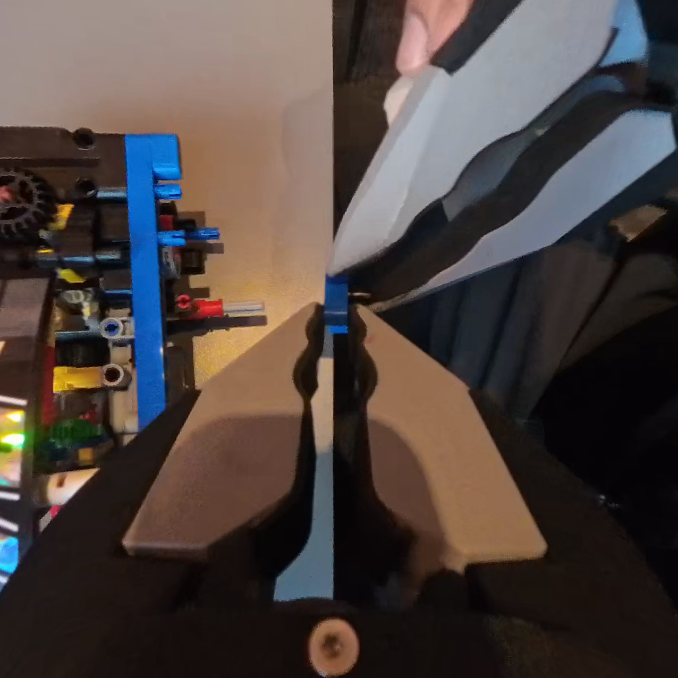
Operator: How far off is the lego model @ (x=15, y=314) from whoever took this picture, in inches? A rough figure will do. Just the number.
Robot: 4
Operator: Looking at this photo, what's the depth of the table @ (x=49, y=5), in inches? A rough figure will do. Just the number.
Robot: 8
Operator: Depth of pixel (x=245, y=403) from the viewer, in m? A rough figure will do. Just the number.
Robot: 0.09
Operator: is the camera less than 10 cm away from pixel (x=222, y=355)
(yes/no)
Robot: no
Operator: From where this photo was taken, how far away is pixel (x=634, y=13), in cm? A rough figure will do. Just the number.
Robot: 12
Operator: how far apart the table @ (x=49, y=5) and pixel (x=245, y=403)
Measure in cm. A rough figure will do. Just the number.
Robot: 22
